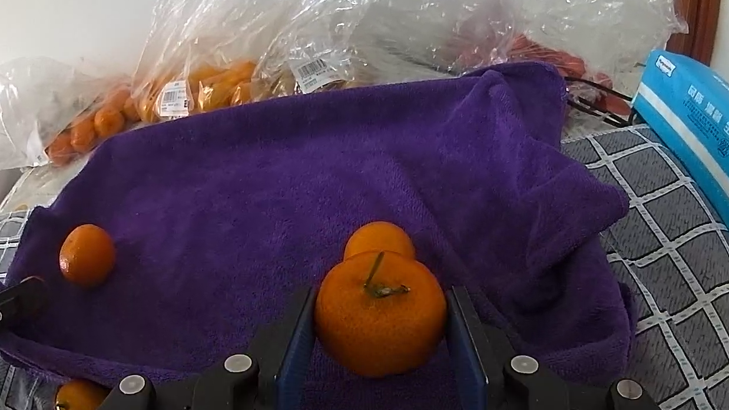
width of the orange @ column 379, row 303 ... 3.9 cm
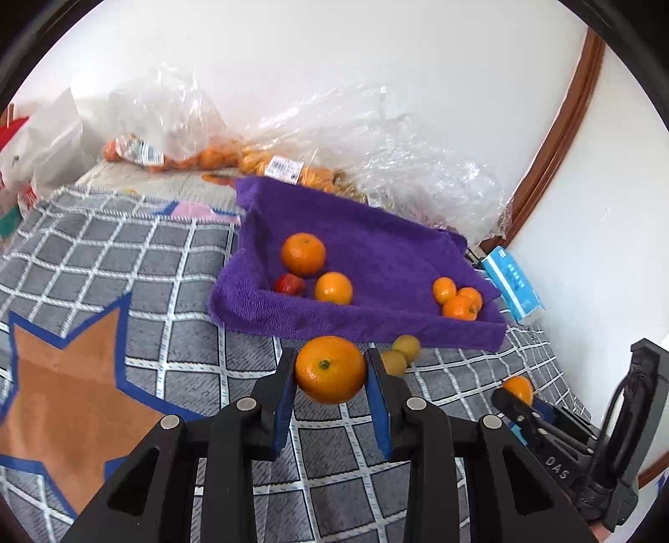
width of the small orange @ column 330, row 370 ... 2.9 cm
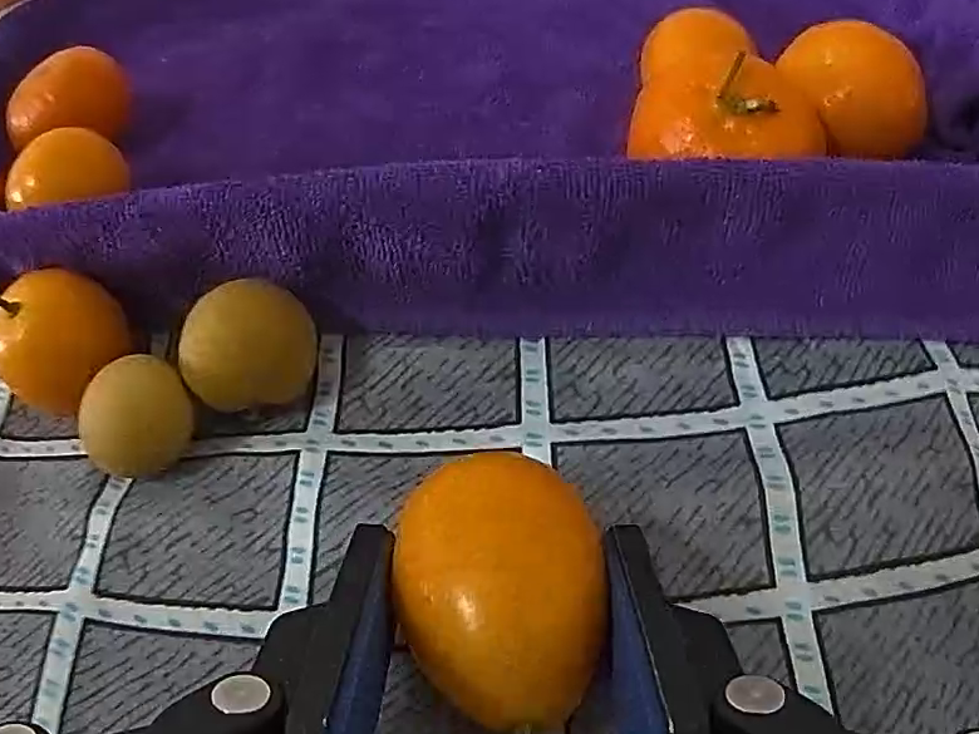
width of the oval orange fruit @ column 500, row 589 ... 2.8 cm
